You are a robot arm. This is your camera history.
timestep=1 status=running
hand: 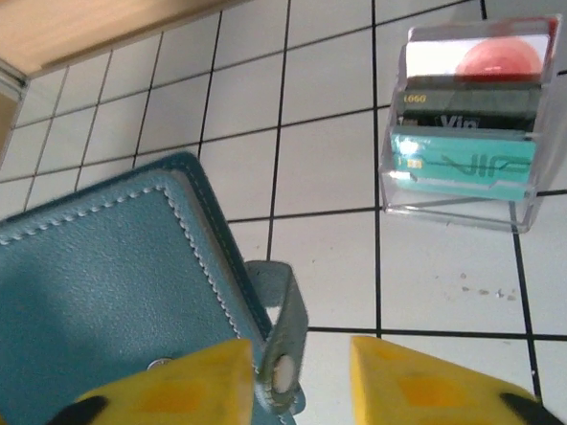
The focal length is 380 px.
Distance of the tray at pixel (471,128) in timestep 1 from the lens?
25.0 cm
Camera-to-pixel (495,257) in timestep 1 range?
26.7 cm
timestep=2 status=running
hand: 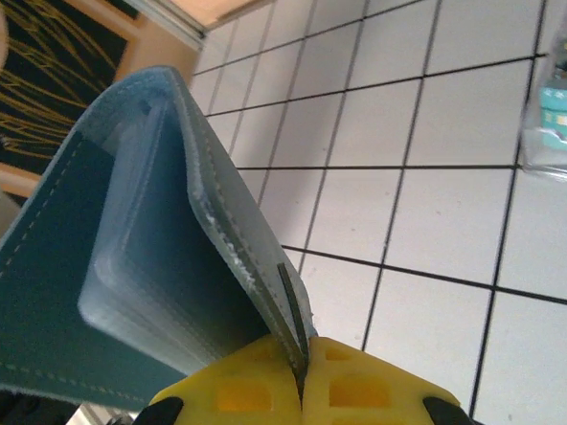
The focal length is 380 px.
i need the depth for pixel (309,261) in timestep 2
41.9 cm
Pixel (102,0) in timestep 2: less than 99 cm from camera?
yes
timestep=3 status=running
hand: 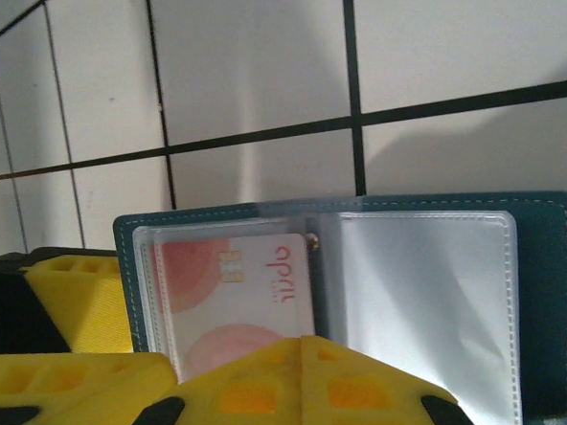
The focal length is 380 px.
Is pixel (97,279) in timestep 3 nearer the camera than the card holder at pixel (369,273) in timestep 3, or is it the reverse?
the card holder at pixel (369,273) in timestep 3
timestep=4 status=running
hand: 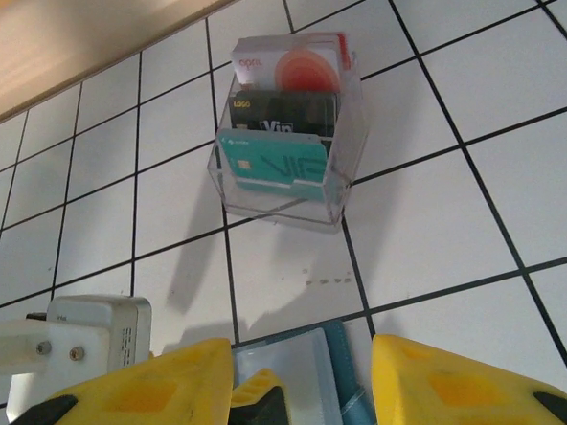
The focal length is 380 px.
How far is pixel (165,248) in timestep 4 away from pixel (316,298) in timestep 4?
15.4 cm
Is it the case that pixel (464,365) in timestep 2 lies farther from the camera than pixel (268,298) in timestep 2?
yes
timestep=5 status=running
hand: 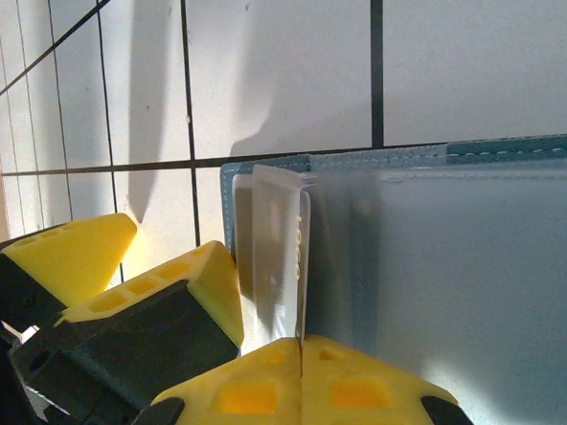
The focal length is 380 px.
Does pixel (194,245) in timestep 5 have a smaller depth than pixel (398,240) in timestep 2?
yes
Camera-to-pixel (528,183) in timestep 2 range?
29.2 cm
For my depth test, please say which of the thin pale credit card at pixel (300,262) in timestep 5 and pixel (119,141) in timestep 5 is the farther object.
pixel (119,141) in timestep 5
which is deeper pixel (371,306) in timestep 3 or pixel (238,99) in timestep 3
pixel (238,99) in timestep 3
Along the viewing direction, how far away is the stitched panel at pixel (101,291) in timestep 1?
9.5 cm
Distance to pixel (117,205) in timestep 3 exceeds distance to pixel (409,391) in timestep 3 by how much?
15.4 cm
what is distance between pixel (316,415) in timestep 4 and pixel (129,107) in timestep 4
39.6 cm
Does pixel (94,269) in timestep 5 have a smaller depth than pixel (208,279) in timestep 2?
no
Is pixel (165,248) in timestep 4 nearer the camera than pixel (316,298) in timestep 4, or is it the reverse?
pixel (316,298) in timestep 4
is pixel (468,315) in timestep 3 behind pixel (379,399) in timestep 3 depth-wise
yes
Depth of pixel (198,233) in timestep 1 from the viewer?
9.3 cm
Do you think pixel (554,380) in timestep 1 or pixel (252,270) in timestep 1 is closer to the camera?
pixel (252,270) in timestep 1
